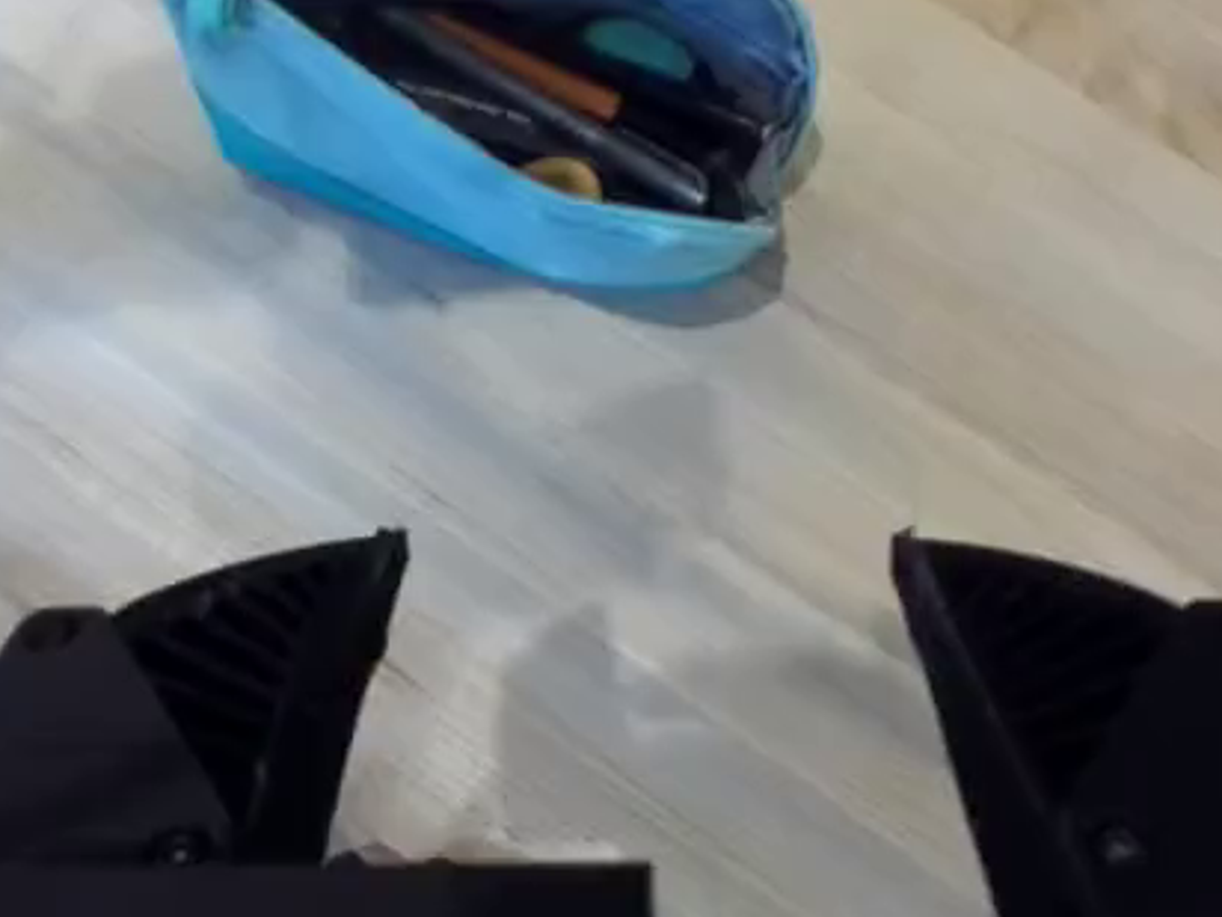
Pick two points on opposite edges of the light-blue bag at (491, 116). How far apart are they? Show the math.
Actual size ≈ 22.1 cm
Edge pixels: (206, 112), (808, 122)
Apparent size = sqrt((808 - 206)^2 + (122 - 112)^2) = 602 px
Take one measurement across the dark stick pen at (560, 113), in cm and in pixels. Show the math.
Actual size ≈ 13.1 cm
Edge pixels: (383, 10), (708, 199)
Apparent size = sqrt((708 - 383)^2 + (199 - 10)^2) = 376 px
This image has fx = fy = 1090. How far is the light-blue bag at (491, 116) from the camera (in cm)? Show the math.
Distance from the camera = focal length * actual size / apparent size = 1090 * 22.1 / 602 = 40.0 cm
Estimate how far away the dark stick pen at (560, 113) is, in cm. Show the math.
Distance from the camera = focal length * actual size / apparent size = 1090 * 13.1 / 376 = 38.0 cm
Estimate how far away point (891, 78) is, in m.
0.431
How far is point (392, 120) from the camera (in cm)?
36.5
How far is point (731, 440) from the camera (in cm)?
41.7
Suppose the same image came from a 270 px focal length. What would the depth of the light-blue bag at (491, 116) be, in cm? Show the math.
Distance from the camera = focal length * actual size / apparent size = 270 * 22.1 / 602 = 9.9 cm
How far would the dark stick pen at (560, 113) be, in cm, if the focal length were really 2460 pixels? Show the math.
Distance from the camera = focal length * actual size / apparent size = 2460 * 13.1 / 376 = 85.7 cm
